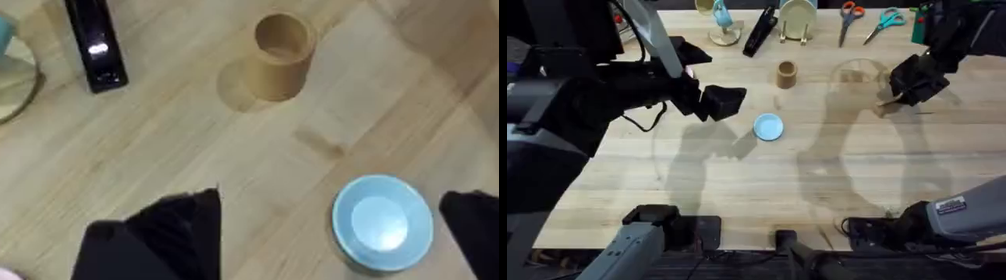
depth from camera for the light blue plate at <383, 221>
A: 58.3 centimetres
B: 126.1 centimetres
C: 39.6 centimetres
D: 85.7 centimetres
C

depth from camera for point <168, 11>
A: 74.1 centimetres
B: 31.6 centimetres
C: 48.3 centimetres
D: 20.6 centimetres
C

depth from camera for point <135, 84>
A: 230.9 centimetres
B: 133.3 centimetres
C: 77.0 centimetres
D: 44.4 centimetres
D

depth from camera for point <110, 91>
A: 29.9 centimetres
B: 43.9 centimetres
B

depth from camera for point <110, 111>
A: 43.0 centimetres
B: 20.2 centimetres
A

depth from camera for point <225, 140>
A: 42.4 centimetres
B: 85.2 centimetres
C: 171.3 centimetres
D: 21.1 centimetres
A

Let me know whether point <12, 12> is farther from the camera than 120 centimetres.
A: No
B: Yes
A

